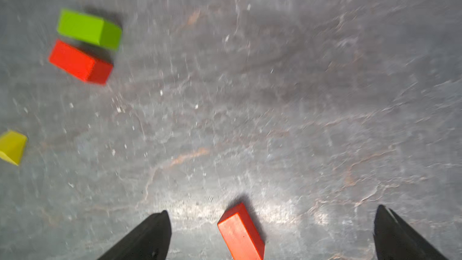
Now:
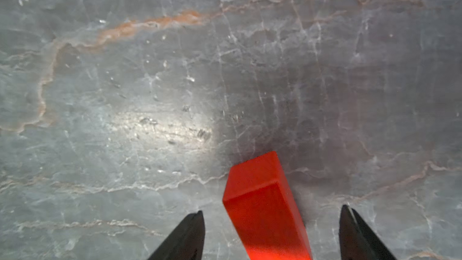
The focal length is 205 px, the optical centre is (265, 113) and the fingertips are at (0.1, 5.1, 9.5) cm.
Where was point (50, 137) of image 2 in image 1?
[148, 208]
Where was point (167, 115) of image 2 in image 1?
[195, 191]
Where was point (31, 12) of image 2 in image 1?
[148, 158]
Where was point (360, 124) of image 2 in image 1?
[278, 184]
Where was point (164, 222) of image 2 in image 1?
[194, 248]
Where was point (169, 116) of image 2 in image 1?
[196, 192]
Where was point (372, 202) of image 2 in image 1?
[296, 225]
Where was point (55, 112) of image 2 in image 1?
[151, 196]
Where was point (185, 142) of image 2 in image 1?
[203, 203]
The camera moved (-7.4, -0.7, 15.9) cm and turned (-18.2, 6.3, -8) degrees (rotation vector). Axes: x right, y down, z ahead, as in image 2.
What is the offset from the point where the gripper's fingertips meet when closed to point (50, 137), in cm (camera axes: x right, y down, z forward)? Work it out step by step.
In image 1: (148, 208)
Lens distortion: small
Corrected for the turn = (148, 208) rotated by (18.2, -6.3, 8) degrees = (119, 123)
Disparity in x = 119 - 50 = 69 px
Pixels from centre = 119 - 265 = -146 px
Depth = (focal length * move right - pixels from centre * move ahead) / disparity = (205 * (-7.4) - (-146) * 15.9) / 69 = (-1517 - (-2321.4)) / 69 = 804.4 / 69 = 11.7 cm
Right of the camera = (x - centre x) * depth / focal length = (50 - 265) * 11.7 / 205 = -12.3 cm
Down from the camera = (y - centre y) * depth / focal length = (137 - 113) * 11.7 / 205 = 1.4 cm
From the fingertips = (right, down, depth) - fingertips = (-12.3, 1.4, 11.7) - (0.1, 5.1, 9.5) = (-12.4, -3.7, 2.2) cm
If I closed now, would that point be between the fingertips? no
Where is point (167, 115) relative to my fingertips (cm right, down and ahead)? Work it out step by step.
In image 1: (195, 191)
Lens distortion: small
Corrected for the turn = (195, 191) rotated by (18.2, -6.3, 8) degrees = (168, 113)
Disparity in y = 113 - 115 = -2 px, too small to triangulate
Depth by eye ≈ 11.5 cm
Right of the camera = (x - centre x) * depth / focal length = (167 - 265) * 11.5 / 205 = -5.5 cm
Down from the camera = (y - centre y) * depth / focal length = (115 - 113) * 11.5 / 205 = 0.1 cm
From the fingertips = (right, down, depth) - fingertips = (-5.5, 0.1, 11.5) - (0.1, 5.1, 9.5) = (-5.6, -5.0, 2.0) cm
If I closed now, would that point be between the fingertips? no
